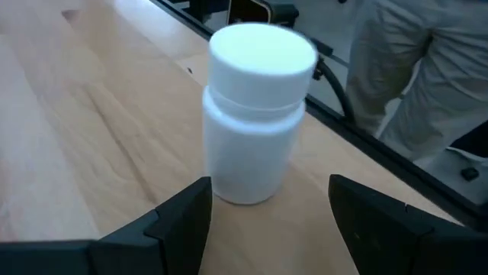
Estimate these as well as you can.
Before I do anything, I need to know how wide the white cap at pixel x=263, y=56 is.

31 mm.

